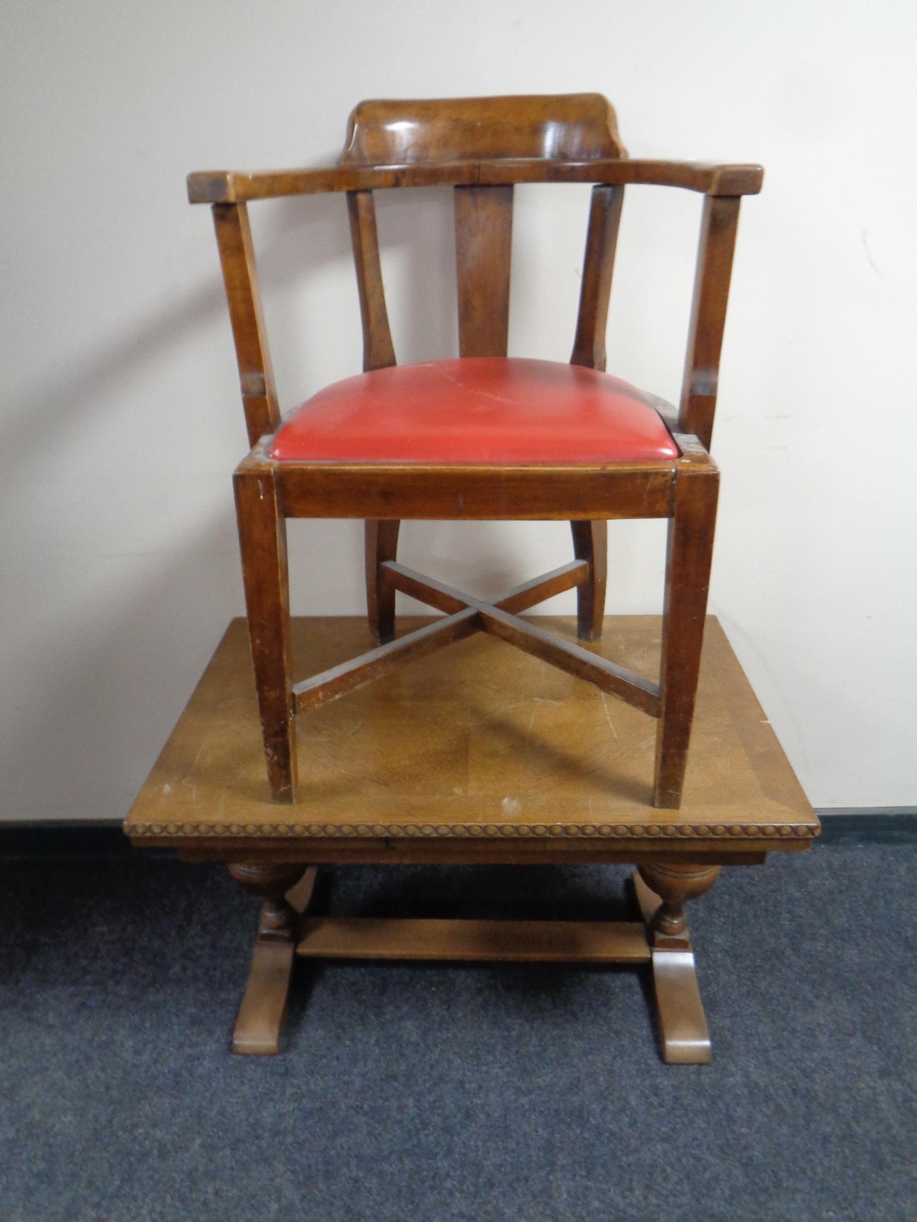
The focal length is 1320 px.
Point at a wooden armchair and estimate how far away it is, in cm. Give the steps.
Location: (482, 407)
Opposite edges: (472, 632), (486, 99)
Span in pixels = sqrt((486 - 472)**2 + (632 - 99)**2) = 533 px
Real span ~ 60.0 cm
Depth = focal length * real span / span in pixels = 1320 * 60.0 / 533 = 148.6 cm
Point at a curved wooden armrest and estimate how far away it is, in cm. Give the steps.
Location: (472, 172)
Opposite edges: (188, 182), (760, 172)
Span in pixels = sqrt((760 - 188)**2 + (182 - 172)**2) = 572 px
Real span ~ 67.8 cm
Depth = focal length * real span / span in pixels = 1320 * 67.8 / 572 = 156.5 cm
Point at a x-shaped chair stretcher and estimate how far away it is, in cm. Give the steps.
Location: (472, 622)
Opposite edges: (296, 684), (655, 684)
Span in pixels = 655 - 296 = 359 px
Real span ~ 45.5 cm
Depth = focal length * real span / span in pixels = 1320 * 45.5 / 359 = 167.3 cm
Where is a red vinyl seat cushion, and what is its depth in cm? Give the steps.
Location: (475, 415)
Opposite edges: (277, 430), (659, 415)
Span in pixels = sqrt((659 - 277)**2 + (430 - 415)**2) = 382 px
Real span ~ 41.5 cm
Depth = focal length * real span / span in pixels = 1320 * 41.5 / 382 = 143.4 cm
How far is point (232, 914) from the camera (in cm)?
201.6
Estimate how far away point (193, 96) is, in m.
1.715
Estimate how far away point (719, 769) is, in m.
1.645
